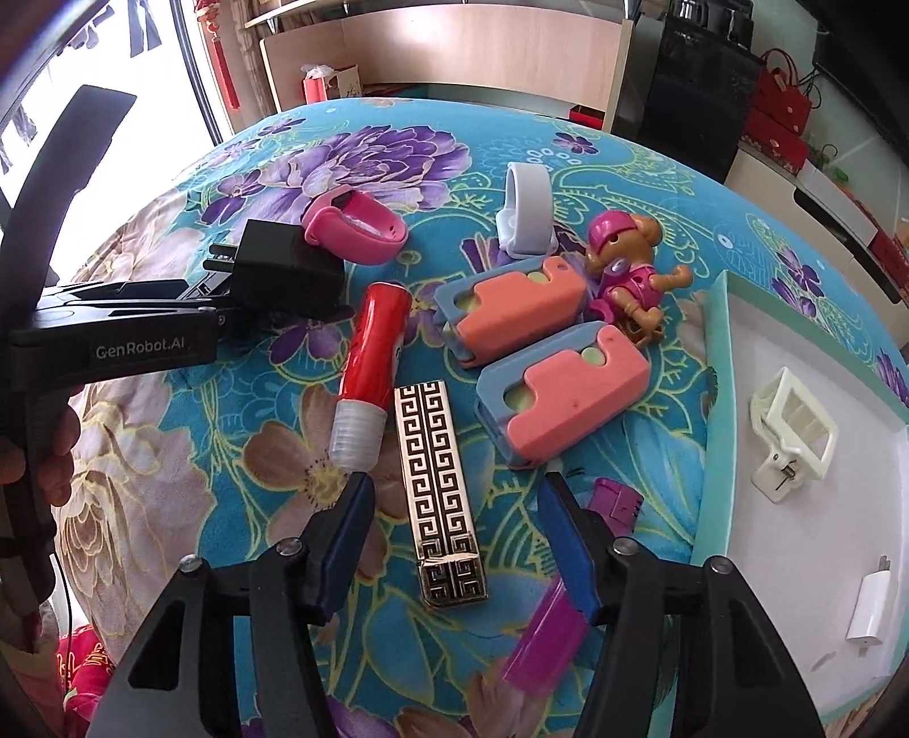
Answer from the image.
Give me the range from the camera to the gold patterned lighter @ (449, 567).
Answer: 9.7 cm
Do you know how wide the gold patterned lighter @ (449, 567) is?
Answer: 1.9 cm
